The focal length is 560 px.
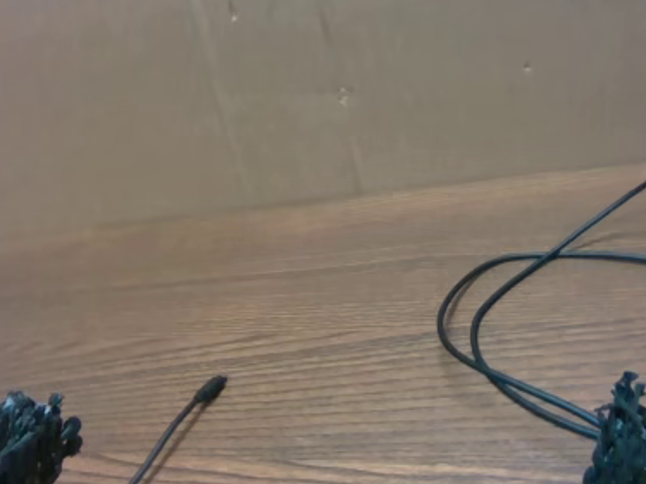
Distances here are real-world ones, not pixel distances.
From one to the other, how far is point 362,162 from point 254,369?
12.04 inches

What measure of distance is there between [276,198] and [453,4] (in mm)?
301

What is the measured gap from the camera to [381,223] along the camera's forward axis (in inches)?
22.75

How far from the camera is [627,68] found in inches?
20.65

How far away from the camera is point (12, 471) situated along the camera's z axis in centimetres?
8.3

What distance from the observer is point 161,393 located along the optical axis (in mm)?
420

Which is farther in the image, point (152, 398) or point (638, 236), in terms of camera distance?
point (638, 236)

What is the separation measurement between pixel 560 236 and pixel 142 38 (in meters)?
0.499

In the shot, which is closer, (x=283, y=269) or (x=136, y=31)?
(x=283, y=269)

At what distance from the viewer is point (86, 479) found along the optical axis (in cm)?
36.1

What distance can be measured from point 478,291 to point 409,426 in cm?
14.0

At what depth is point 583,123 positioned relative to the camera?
1.834 feet

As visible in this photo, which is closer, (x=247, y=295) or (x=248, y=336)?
(x=248, y=336)

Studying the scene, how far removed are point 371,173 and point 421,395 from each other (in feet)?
1.117

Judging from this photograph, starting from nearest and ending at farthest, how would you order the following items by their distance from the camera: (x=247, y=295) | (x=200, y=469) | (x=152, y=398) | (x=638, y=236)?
(x=200, y=469) → (x=152, y=398) → (x=638, y=236) → (x=247, y=295)

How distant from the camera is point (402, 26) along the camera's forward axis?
56.0 cm

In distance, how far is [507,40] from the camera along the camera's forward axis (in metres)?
0.541

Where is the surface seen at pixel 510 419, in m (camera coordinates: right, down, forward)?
(0.108, 0.101, 0.321)

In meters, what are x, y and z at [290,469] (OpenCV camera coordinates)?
(-0.019, 0.132, 0.329)

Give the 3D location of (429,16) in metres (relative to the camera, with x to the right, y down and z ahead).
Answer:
(0.107, -0.226, 0.549)

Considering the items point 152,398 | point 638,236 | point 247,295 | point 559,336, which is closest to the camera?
point 559,336

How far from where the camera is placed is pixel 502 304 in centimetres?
41.5

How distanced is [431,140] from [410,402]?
1.111 feet
